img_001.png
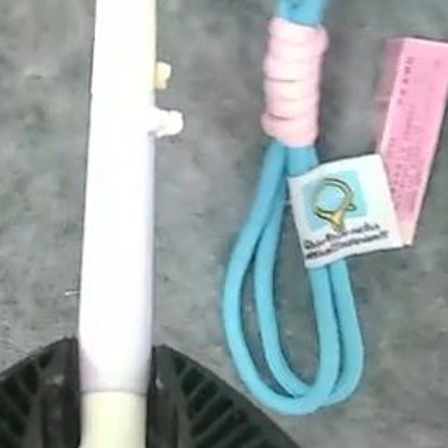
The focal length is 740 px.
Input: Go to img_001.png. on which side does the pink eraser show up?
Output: right
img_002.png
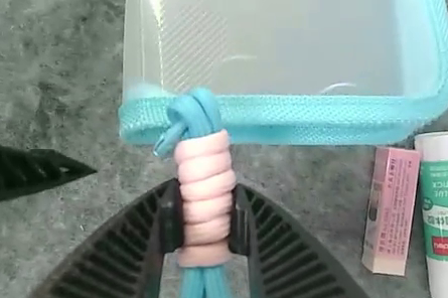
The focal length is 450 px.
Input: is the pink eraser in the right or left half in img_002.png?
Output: right
